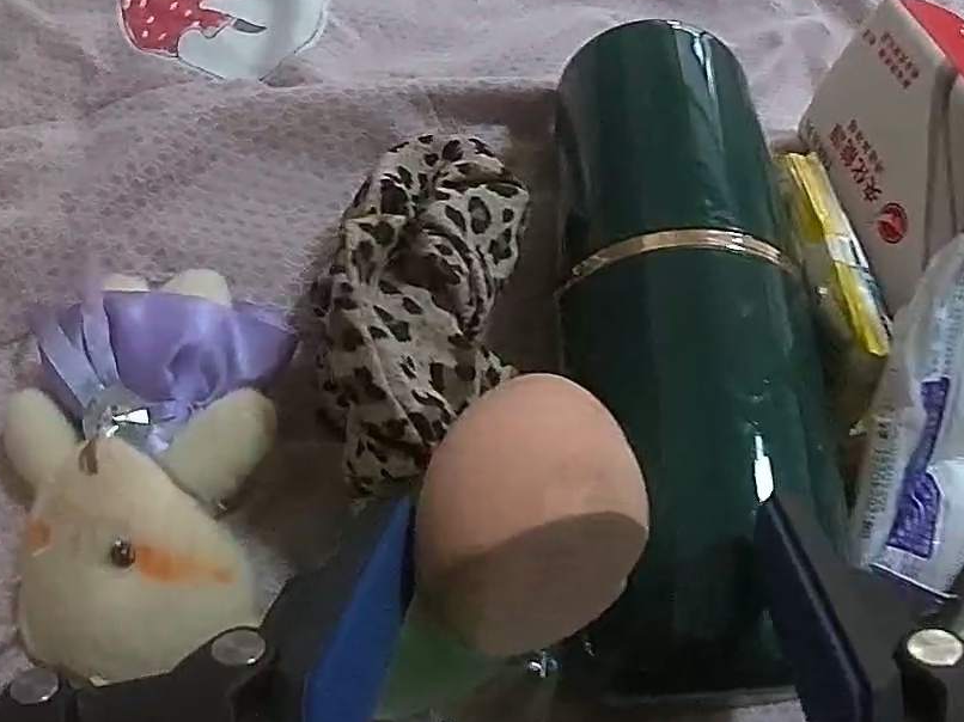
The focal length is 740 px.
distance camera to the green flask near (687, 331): 16 cm.
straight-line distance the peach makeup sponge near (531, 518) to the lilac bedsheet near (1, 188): 18 cm.
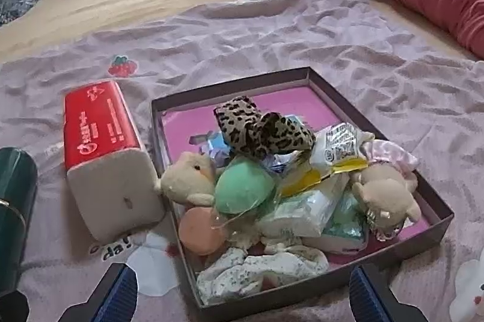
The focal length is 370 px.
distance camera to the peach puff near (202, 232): 29 cm.
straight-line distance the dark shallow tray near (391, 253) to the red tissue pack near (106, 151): 25 cm.
